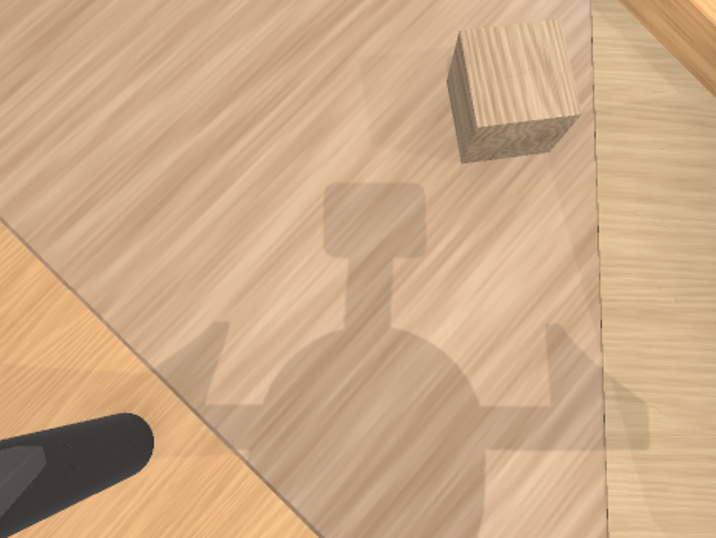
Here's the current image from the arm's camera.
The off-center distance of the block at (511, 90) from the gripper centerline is 3.8 cm right.
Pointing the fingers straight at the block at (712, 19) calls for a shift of 12.1 cm right and 7.4 cm up.
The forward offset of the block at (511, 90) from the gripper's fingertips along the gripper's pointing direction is 13.8 cm.
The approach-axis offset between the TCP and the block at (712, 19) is 16.9 cm.
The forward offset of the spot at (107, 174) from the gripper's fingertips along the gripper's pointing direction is 15.3 cm.
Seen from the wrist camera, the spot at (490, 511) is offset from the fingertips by 3.2 cm right.
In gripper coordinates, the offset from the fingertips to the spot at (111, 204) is 12.0 cm left, 0.3 cm up and 14.7 cm forward.
